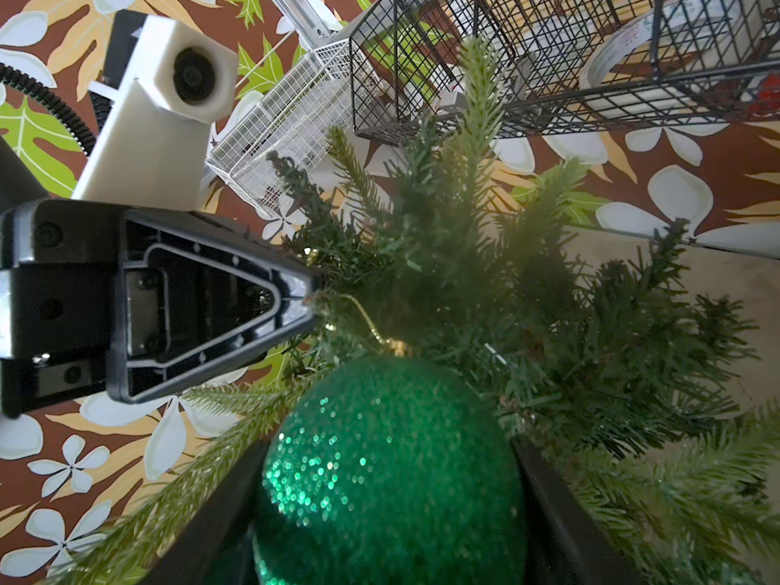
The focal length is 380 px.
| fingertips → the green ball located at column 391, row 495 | 0.03 m |
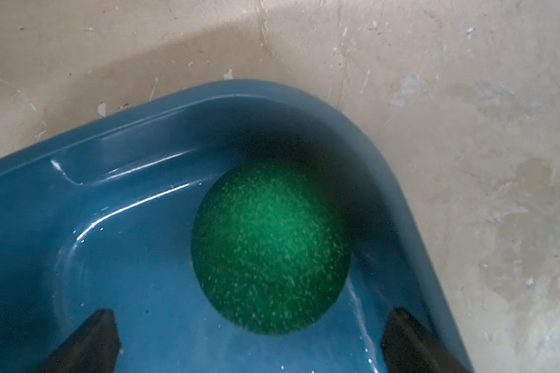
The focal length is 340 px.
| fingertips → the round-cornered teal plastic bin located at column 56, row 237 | 0.11 m |
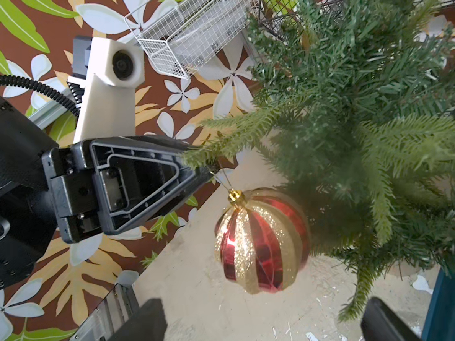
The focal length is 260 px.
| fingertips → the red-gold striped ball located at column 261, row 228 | 0.08 m |
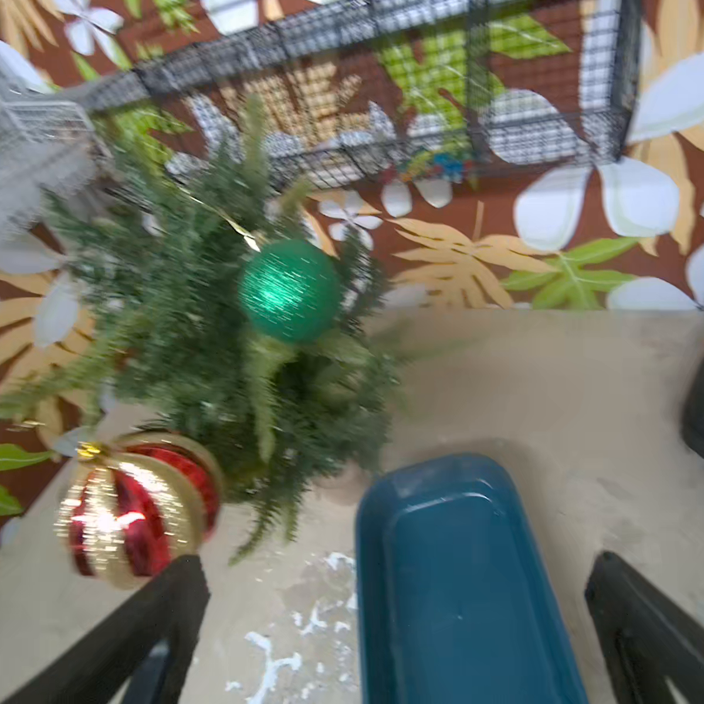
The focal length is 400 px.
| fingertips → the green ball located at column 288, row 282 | 0.16 m |
